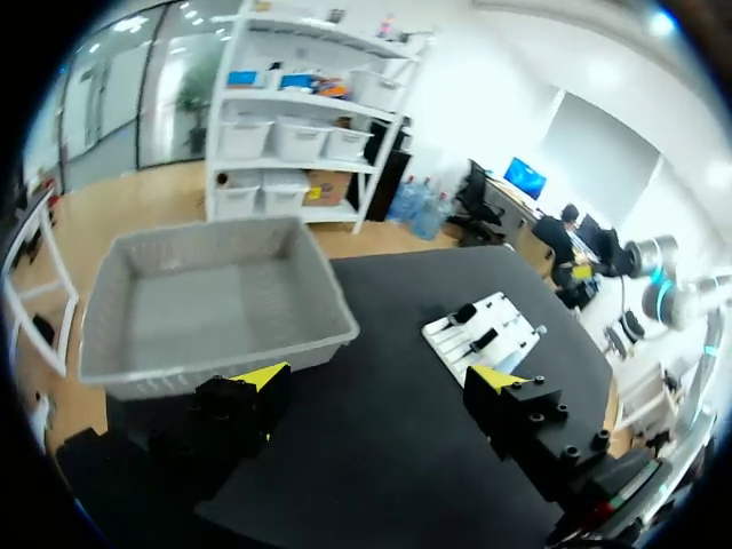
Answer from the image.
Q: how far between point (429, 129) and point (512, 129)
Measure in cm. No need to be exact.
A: 139 centimetres
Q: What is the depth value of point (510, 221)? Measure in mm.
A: 2598 millimetres
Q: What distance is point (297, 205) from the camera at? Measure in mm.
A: 1549 millimetres
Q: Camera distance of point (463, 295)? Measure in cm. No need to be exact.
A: 51 centimetres
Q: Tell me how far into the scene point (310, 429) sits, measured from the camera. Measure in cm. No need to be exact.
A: 22 centimetres
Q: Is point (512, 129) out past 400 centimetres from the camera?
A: no
